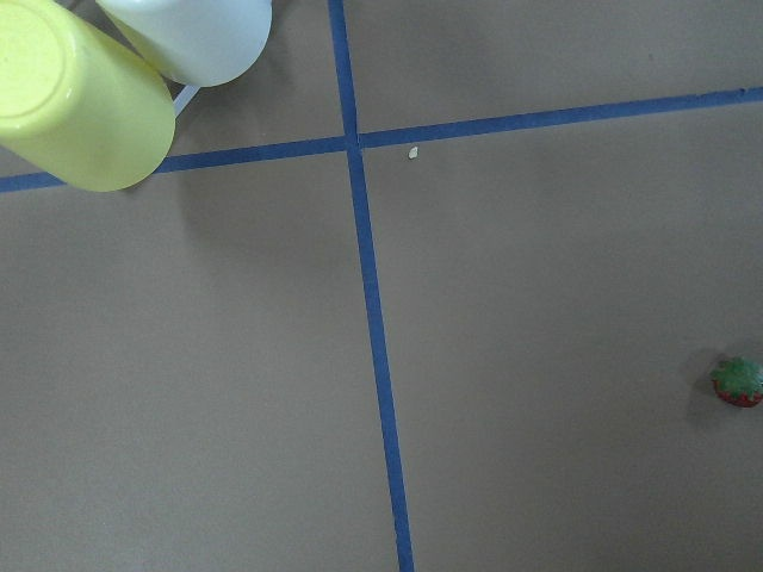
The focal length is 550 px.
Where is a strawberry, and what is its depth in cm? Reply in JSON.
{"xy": [738, 384], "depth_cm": 35.0}
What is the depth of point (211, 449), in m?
0.366
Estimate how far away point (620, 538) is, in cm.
37.5
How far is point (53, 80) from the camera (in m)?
0.203
